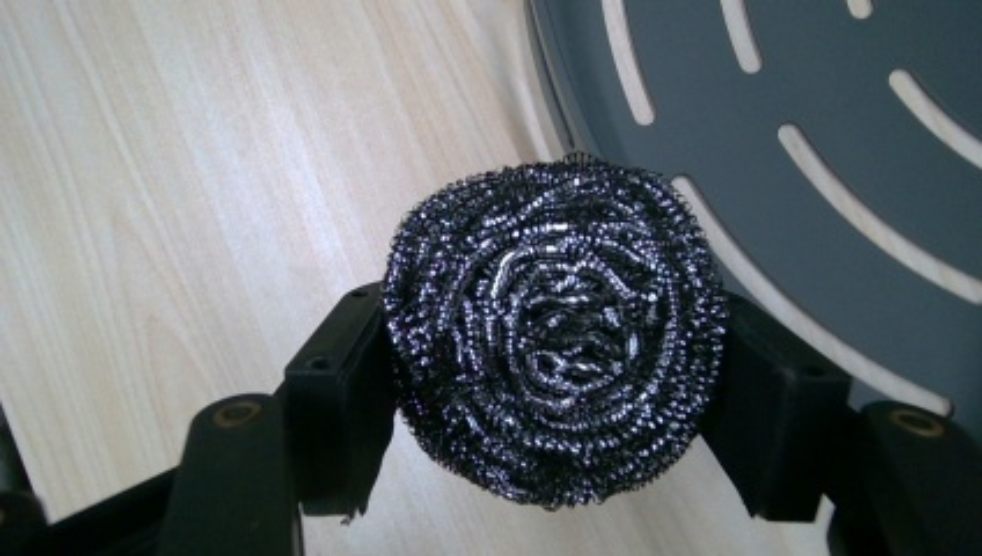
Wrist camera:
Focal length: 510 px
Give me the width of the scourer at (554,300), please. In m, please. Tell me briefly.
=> The breadth of the scourer at (554,300) is about 0.045 m.
